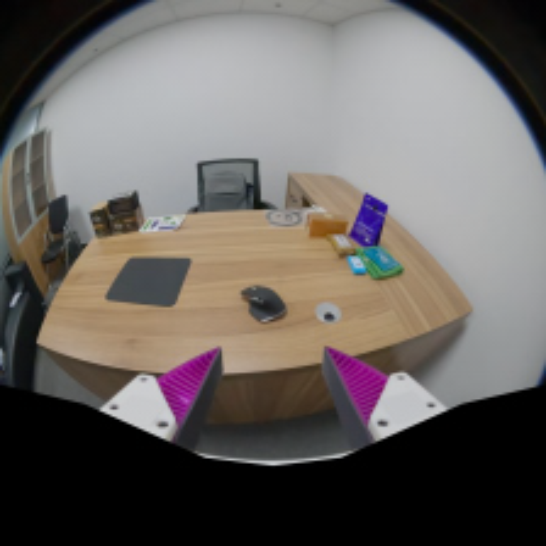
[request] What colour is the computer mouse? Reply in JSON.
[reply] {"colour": "black"}
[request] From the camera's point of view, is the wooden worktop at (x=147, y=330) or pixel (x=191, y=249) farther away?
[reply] pixel (x=191, y=249)
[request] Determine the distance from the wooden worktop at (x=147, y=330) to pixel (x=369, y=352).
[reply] 21.0 inches
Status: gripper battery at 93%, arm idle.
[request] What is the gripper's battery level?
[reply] The gripper's battery is at 93%.
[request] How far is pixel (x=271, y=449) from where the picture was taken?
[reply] 29.3 inches
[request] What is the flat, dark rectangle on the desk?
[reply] It looks like a mouse pad.
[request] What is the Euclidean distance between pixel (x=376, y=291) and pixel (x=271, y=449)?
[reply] 34.0 inches
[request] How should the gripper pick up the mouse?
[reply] Gently, by its sides
